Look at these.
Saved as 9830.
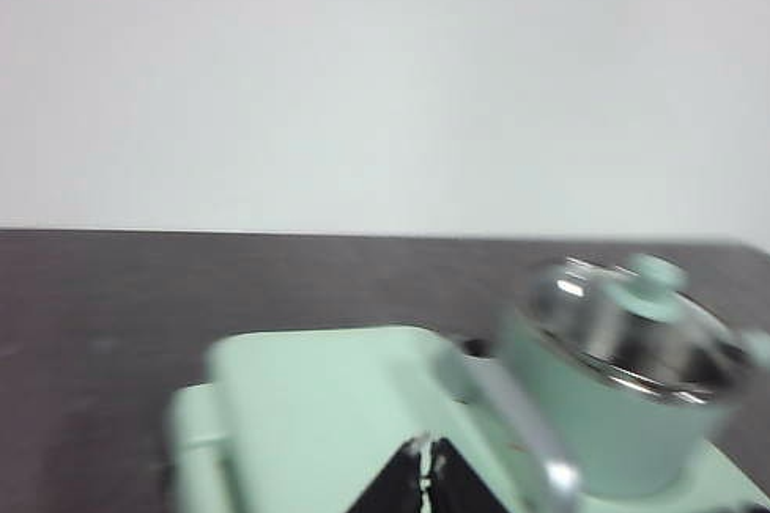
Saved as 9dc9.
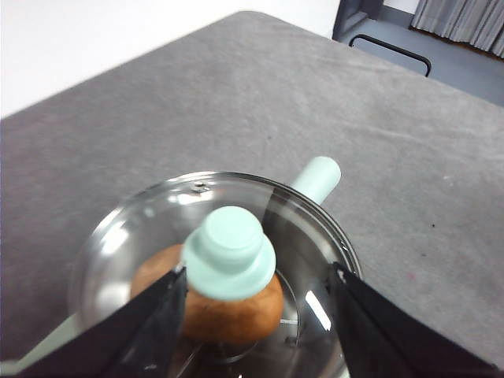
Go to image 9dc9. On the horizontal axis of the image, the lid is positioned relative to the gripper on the left.
